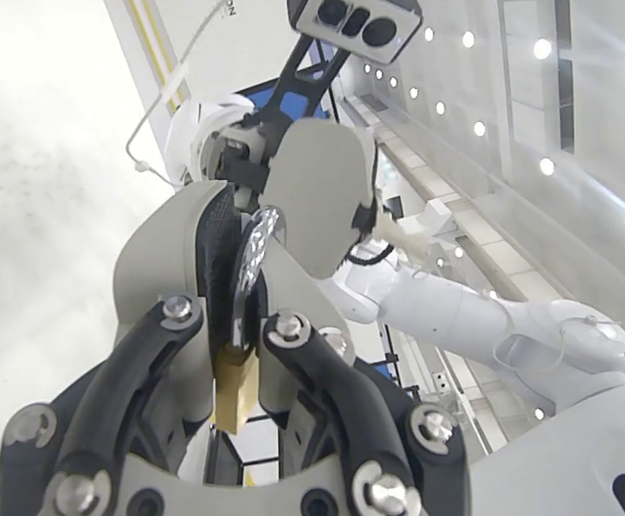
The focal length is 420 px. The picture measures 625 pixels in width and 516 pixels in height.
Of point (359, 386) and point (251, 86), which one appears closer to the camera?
point (359, 386)

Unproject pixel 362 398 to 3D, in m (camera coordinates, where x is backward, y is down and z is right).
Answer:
(-0.080, 0.026, 0.009)

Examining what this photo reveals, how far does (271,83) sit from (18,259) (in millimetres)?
2987

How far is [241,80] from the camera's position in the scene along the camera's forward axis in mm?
2919

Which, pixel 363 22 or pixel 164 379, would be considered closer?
pixel 164 379

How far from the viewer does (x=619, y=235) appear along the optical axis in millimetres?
4805

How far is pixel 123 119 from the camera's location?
0.506 meters

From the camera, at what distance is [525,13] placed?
179.74 inches

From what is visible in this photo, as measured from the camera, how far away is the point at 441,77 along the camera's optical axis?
19.912 feet

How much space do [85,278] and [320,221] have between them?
0.961 feet

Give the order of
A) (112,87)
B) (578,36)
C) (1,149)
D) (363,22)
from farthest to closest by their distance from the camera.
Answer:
(578,36), (112,87), (1,149), (363,22)

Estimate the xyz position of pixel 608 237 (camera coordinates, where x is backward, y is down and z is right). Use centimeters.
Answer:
(-494.3, -22.9, 322.1)

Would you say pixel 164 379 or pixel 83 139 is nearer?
pixel 164 379

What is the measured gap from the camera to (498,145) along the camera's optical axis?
19.434ft

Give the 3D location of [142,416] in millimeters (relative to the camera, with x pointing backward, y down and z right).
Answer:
(-77, 30, -32)

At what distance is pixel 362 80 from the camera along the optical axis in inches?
261.84

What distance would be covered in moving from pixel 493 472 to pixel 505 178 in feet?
20.098

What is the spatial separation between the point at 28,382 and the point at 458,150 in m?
6.853

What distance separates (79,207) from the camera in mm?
368

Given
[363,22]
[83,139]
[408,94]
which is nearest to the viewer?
[363,22]

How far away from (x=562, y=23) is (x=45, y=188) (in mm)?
5344

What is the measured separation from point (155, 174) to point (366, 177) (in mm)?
507

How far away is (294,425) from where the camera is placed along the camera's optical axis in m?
0.093
